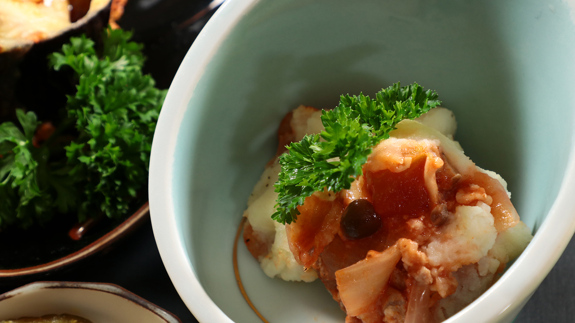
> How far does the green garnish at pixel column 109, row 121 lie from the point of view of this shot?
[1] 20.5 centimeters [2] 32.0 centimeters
1
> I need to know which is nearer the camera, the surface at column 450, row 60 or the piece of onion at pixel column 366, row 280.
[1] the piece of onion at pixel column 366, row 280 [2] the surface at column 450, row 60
1
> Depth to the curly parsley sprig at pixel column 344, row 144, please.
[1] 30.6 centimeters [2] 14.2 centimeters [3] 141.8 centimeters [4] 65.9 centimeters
2
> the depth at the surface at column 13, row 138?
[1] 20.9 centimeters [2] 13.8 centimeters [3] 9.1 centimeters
1
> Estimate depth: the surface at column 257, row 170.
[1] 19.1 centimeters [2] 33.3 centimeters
1
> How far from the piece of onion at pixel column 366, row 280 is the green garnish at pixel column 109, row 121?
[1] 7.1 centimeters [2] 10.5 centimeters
2
